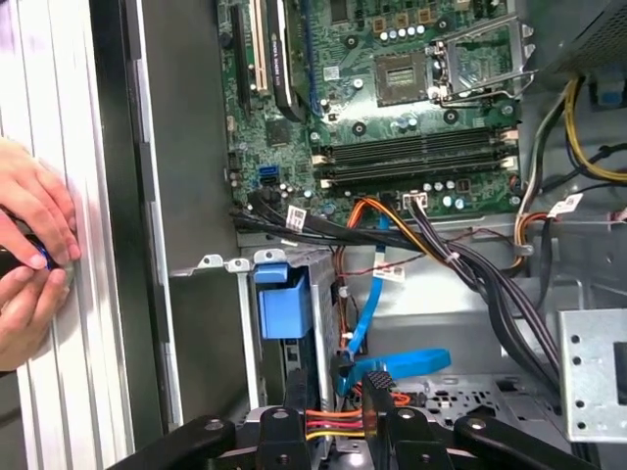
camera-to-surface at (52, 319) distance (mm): 429
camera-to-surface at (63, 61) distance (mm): 409
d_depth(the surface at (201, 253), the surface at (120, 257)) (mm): 77
